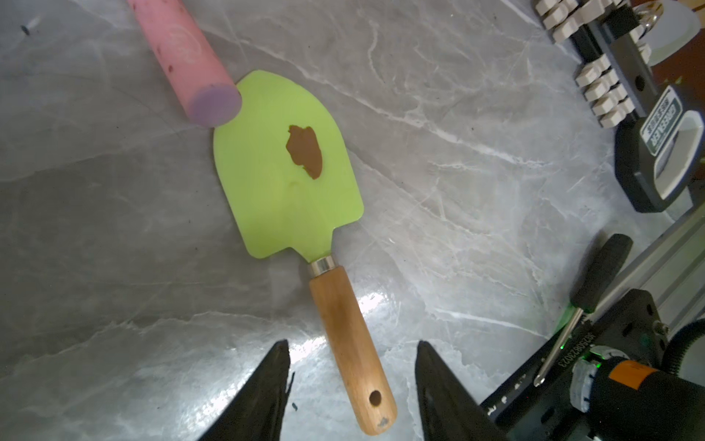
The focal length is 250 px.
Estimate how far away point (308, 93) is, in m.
0.15
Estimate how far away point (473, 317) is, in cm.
18.5
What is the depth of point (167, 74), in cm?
10.8
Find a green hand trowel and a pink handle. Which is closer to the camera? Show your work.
Green hand trowel: pixel (290, 208), depth ≈ 14.4 cm
Pink handle: pixel (196, 74), depth ≈ 10.6 cm
Depths: 10.6 < 14.4
Closer to the camera: pink handle
